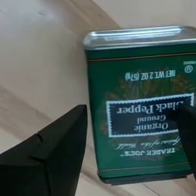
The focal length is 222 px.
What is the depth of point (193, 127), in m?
0.089
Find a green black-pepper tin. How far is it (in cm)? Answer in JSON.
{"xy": [148, 93], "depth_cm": 10.3}
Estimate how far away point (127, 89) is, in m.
0.102
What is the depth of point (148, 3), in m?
0.119
